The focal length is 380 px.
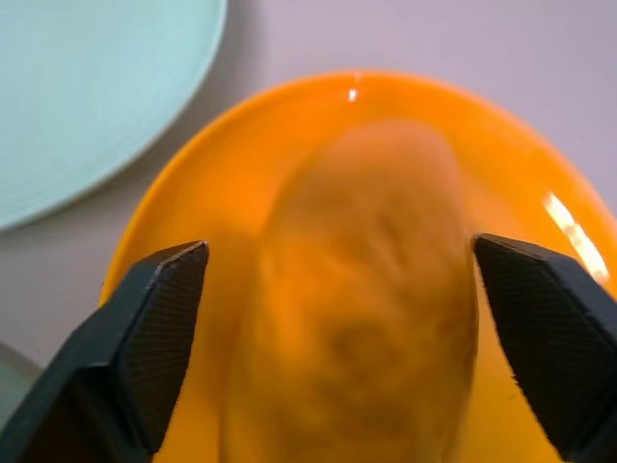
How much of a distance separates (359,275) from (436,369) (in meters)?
0.026

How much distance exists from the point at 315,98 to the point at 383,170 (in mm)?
55

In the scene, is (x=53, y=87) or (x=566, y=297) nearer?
(x=566, y=297)

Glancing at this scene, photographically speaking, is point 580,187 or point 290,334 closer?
point 290,334

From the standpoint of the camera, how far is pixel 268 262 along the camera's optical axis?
3.57 inches

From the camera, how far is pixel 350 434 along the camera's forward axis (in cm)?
7.4

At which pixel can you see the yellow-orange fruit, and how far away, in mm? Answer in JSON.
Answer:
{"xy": [361, 309], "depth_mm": 79}

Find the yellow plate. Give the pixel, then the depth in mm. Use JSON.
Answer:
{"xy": [212, 174], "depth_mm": 123}

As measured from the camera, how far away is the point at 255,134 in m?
0.130

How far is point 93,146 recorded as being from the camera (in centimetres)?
12.5

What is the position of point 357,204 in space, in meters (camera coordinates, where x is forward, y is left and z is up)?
(0.089, -0.013, 0.006)

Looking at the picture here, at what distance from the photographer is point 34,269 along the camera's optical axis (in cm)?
11.1

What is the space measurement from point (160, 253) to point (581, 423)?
0.086 metres

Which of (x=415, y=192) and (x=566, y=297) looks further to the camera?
(x=415, y=192)

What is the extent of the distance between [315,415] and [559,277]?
0.054m

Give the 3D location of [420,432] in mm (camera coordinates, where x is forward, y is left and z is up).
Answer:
(78, -24, -42)

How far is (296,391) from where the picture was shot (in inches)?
3.02

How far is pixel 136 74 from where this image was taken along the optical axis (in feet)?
0.459

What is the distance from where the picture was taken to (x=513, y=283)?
82mm
